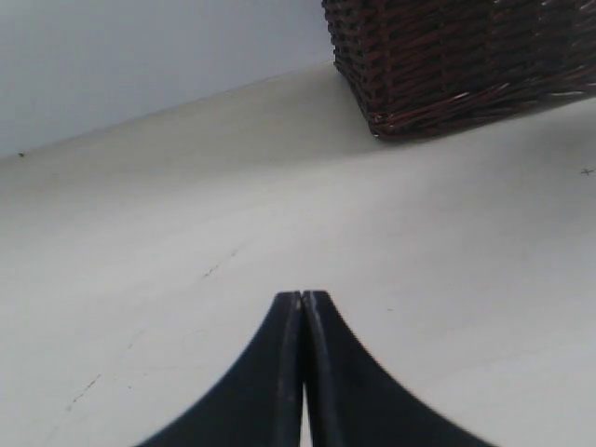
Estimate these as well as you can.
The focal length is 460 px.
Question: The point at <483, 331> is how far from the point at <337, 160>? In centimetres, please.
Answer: 22.2 cm

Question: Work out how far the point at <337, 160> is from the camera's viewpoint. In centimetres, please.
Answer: 44.9 cm

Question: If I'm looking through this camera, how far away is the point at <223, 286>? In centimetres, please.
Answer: 35.0 cm

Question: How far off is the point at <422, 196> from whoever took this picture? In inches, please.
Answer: 15.0 in

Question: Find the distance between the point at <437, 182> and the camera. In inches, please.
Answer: 15.4 in

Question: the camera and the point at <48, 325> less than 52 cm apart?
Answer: yes

